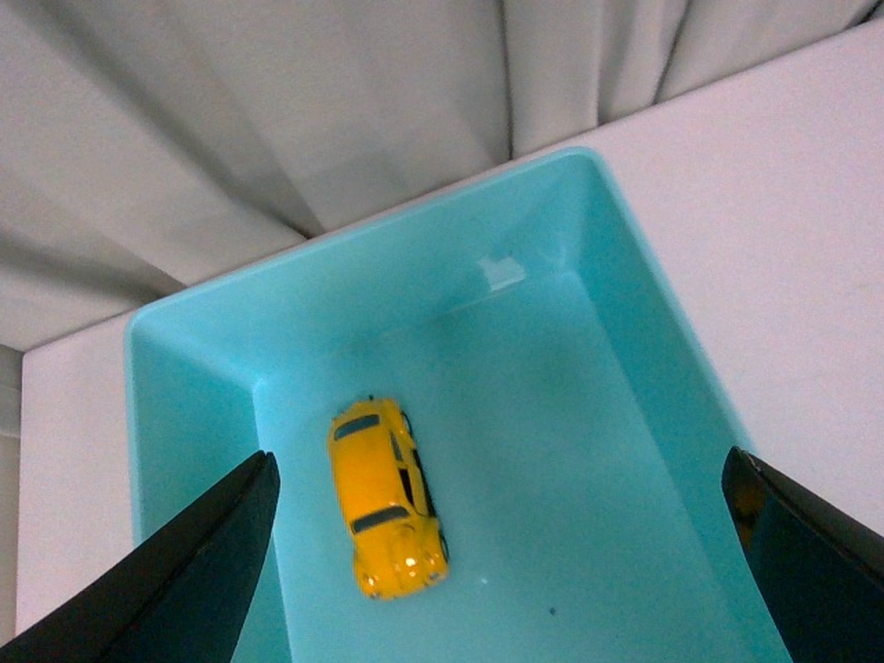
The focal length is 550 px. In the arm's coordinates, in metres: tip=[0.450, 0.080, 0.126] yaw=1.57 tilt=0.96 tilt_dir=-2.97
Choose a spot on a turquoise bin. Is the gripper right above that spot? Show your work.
Turquoise bin: pixel (504, 304)
Spot straight below the gripper: (542, 539)
Gap right in the image ≈ -0.015 m
Gap up in the image ≈ 0.136 m
Image right, in the arm's axes = (cos(yaw), sin(yaw)) = (cos(1.57), sin(1.57)) = (0.001, 1.000)
Image up, in the arm's axes = (-sin(yaw), cos(yaw)) = (-1.000, 0.001)
Move = gap right × image right + gap up × image up = -0.015 × (0.001, 1.000) + 0.136 × (-1.000, 0.001) = (-0.136, -0.015) m
Target = tip + move = (0.450, 0.080) + (-0.136, -0.015) = (0.314, 0.065) m
Length of the move = √((-0.136)² + (-0.015)²) = 0.137 m
Lined up (within 0.02 m)? 0.137 ≥ 0.02, so no
